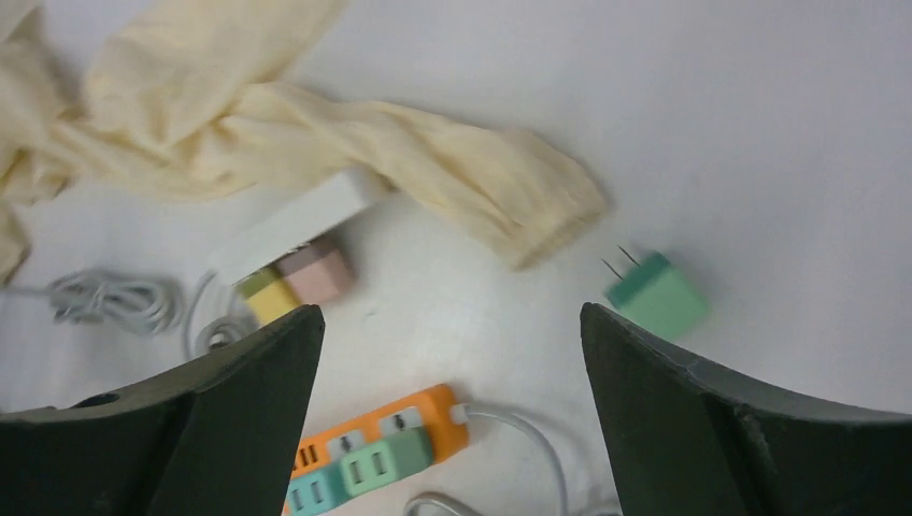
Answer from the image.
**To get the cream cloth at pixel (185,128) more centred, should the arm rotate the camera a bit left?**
Yes.

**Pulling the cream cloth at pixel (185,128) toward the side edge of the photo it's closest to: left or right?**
Left.

